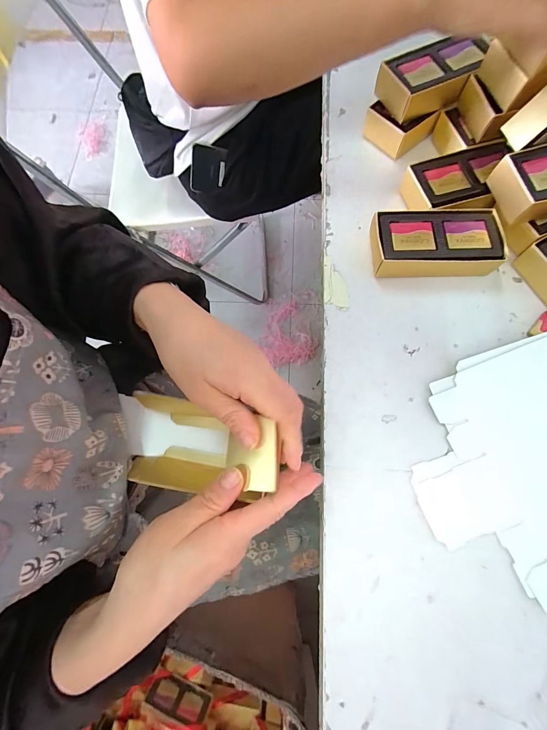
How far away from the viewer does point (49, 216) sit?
254 millimetres

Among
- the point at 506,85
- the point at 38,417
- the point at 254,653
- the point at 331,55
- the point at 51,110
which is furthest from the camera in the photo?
the point at 51,110

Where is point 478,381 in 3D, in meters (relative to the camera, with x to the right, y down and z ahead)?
(0.180, 0.014, 0.285)

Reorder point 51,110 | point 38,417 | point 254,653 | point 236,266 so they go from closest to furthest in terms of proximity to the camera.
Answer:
point 38,417
point 254,653
point 236,266
point 51,110

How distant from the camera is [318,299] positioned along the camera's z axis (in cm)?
115.1

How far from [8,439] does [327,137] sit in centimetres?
43.3

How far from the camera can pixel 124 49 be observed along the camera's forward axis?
1.859 m

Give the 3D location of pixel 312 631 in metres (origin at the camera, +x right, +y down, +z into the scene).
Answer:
(0.107, 0.723, 0.883)

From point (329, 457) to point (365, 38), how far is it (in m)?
0.332

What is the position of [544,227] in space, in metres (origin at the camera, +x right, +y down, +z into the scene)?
(0.261, -0.132, 0.313)

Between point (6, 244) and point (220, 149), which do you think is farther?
point (220, 149)

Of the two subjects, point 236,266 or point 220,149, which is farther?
point 236,266

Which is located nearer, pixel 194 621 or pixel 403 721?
pixel 403 721

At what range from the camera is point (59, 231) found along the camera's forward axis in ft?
0.850

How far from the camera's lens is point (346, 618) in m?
0.243

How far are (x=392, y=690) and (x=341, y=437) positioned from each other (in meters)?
0.177

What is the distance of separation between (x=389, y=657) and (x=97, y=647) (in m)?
0.199

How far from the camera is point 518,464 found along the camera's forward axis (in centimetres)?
27.0

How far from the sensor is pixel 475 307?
0.317 m

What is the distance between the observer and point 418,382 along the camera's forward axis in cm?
29.4

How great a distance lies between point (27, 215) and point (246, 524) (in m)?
0.272

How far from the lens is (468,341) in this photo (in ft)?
1.007

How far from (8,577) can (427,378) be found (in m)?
0.332
